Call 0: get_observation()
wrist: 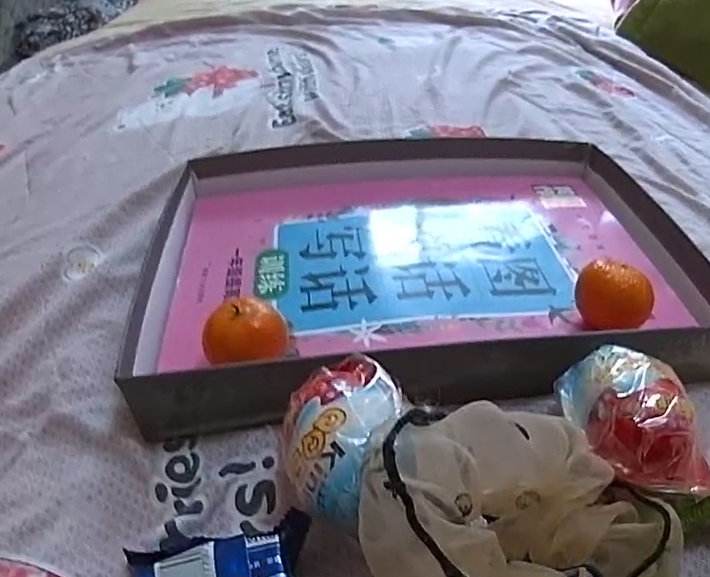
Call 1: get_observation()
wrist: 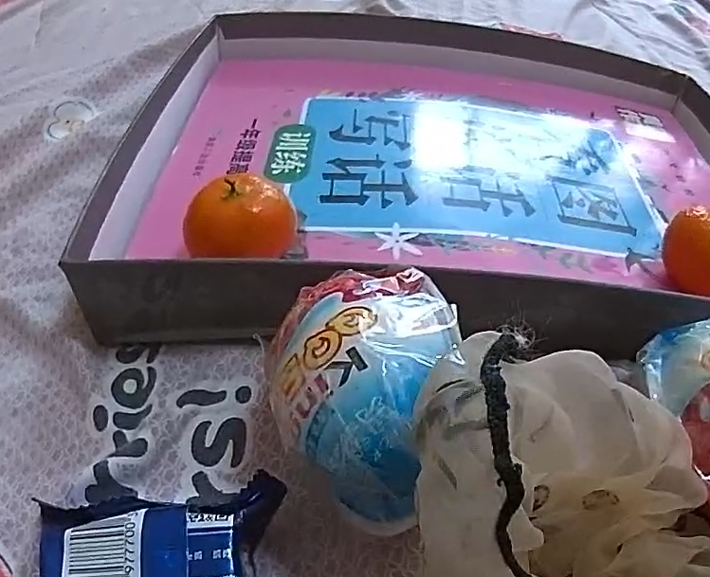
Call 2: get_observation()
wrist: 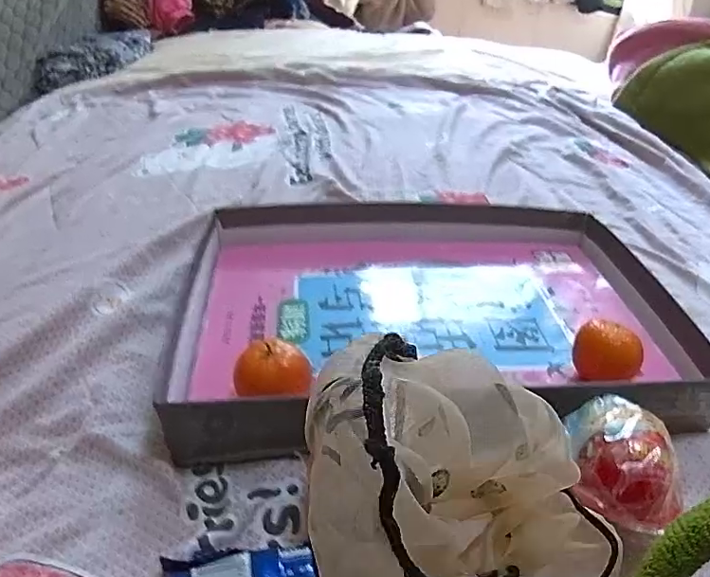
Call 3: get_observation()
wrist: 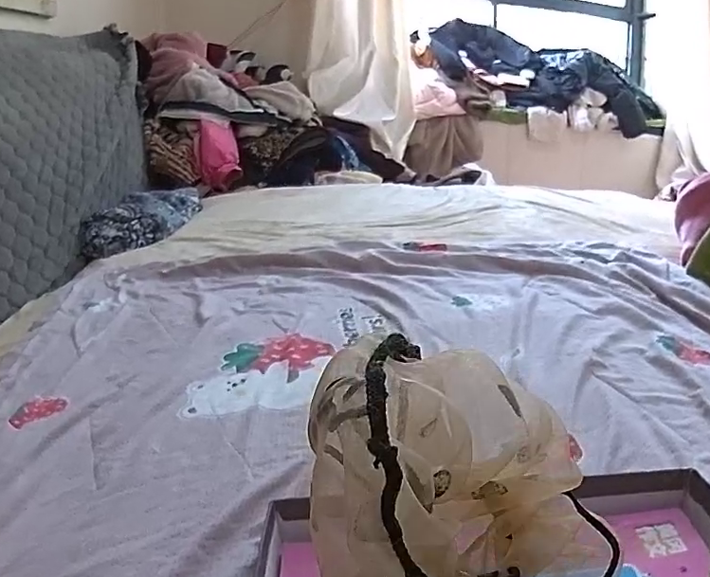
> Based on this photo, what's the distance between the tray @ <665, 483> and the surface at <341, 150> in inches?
71.2
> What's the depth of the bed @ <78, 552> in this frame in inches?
13.6
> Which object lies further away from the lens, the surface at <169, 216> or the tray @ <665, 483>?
surface at <169, 216>
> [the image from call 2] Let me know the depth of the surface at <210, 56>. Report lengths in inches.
49.8
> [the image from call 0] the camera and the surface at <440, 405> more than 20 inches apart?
Nope.
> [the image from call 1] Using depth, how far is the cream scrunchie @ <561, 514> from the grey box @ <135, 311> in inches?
5.6
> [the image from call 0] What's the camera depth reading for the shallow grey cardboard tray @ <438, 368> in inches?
9.4
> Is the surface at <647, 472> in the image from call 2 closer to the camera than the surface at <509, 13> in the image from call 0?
Yep.
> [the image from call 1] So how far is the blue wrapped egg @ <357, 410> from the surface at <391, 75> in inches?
10.3
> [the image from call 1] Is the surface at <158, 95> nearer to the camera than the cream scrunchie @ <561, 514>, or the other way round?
cream scrunchie @ <561, 514>
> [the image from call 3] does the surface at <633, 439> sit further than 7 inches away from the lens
Yep.
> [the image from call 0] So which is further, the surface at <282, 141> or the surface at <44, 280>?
surface at <282, 141>
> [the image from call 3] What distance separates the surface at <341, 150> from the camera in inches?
80.0
